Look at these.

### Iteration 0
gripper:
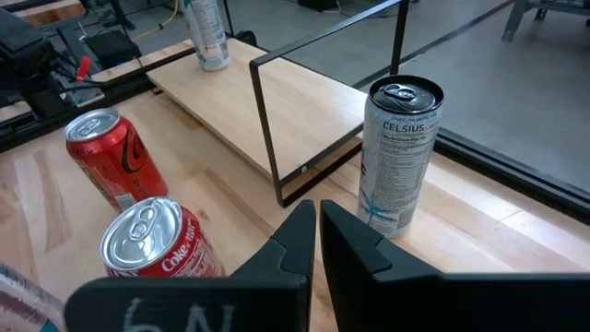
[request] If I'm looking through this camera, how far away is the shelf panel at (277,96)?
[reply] 45.2 cm
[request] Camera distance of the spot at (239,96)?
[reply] 46.4 cm

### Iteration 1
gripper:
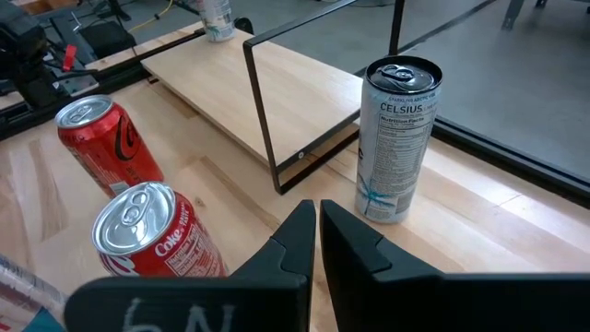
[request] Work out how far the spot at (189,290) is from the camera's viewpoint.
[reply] 3.4 cm
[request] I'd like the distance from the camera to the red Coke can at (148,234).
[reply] 18.2 cm
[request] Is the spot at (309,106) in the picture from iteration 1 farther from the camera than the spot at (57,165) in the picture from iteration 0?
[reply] no

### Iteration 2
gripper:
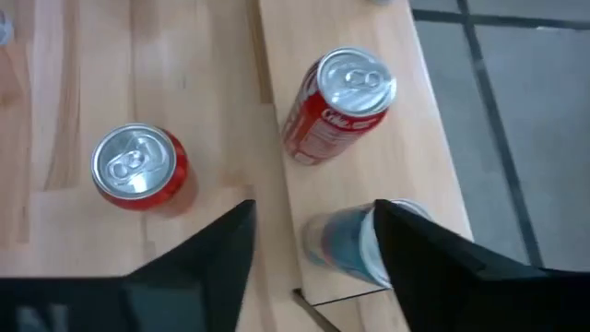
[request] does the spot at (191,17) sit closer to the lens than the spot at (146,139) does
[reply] no
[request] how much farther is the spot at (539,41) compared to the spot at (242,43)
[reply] 133.7 cm

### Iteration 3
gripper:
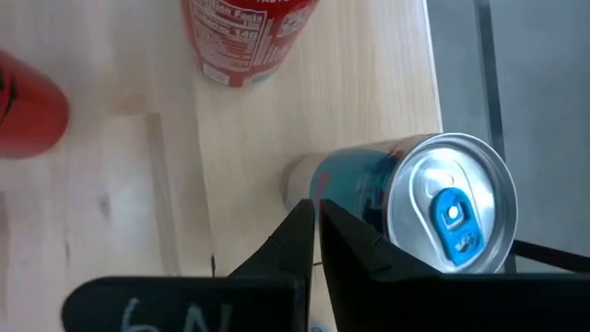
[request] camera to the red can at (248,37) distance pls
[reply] 12.9 cm

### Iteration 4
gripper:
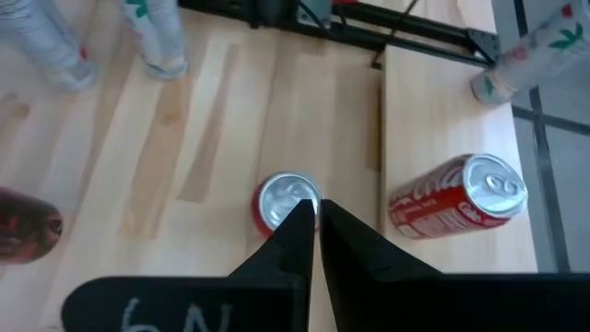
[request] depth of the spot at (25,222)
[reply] 25.4 cm
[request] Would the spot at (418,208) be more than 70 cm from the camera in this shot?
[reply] no
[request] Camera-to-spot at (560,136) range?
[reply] 161.7 cm
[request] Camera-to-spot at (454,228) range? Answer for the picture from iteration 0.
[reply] 31.1 cm
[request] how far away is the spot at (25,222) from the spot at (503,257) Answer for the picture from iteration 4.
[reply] 49.4 cm
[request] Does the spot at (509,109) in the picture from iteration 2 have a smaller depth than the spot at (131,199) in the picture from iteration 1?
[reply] no
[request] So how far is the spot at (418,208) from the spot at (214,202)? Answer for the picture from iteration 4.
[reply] 22.5 cm
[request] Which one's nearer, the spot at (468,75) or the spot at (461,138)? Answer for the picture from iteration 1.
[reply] the spot at (461,138)
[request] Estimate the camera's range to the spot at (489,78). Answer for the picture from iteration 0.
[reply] 200.7 cm
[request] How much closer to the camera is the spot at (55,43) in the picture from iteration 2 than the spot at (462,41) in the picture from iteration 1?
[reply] 194.9 cm
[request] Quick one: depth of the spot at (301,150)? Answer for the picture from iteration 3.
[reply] 22.4 cm
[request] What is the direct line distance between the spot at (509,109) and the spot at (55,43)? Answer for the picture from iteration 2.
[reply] 185.1 cm
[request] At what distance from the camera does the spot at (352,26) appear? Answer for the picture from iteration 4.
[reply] 46.6 cm
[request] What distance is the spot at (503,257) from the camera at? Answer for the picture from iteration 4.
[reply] 35.3 cm
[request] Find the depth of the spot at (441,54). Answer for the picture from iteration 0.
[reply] 232.0 cm
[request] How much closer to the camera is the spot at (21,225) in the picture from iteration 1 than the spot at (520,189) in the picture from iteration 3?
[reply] 105.6 cm
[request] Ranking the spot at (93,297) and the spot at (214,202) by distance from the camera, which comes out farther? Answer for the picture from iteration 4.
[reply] the spot at (214,202)
